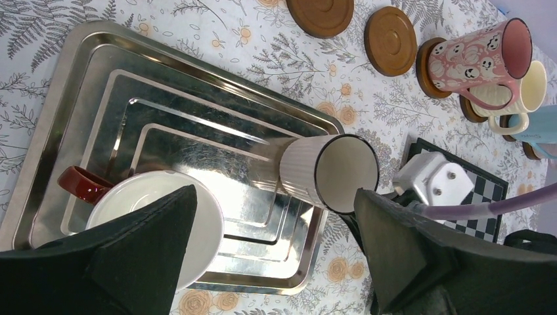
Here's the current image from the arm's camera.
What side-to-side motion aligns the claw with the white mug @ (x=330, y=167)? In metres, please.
Measured left/right from the fingertips, the white mug @ (x=330, y=167) sits 0.061 m to the right.
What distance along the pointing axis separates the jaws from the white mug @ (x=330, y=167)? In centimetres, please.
Ignoring sideways offset, the white mug @ (x=330, y=167) is ahead of the fingertips along the gripper's pointing direction by 12.5 cm.
